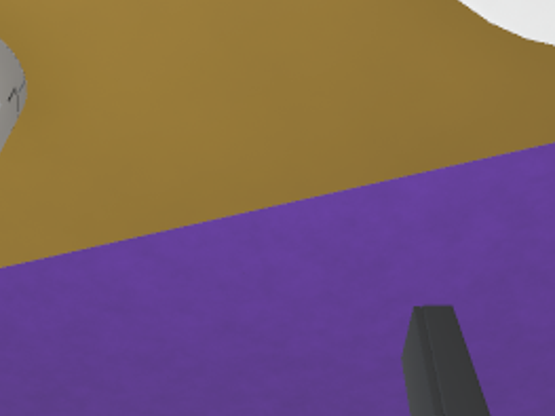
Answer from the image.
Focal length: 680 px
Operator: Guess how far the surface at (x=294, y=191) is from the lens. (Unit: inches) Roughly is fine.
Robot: Its depth is about 14 in.
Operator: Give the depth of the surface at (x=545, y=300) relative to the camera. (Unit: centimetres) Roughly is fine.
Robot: Roughly 156 cm.
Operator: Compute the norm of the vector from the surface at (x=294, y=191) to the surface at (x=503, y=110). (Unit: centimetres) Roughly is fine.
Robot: My estimate is 11 cm.
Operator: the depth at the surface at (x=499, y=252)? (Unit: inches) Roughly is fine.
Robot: It's 57 in away.
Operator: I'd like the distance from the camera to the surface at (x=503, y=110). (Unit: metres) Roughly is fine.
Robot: 0.32 m.
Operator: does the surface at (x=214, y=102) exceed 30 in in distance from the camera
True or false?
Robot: false
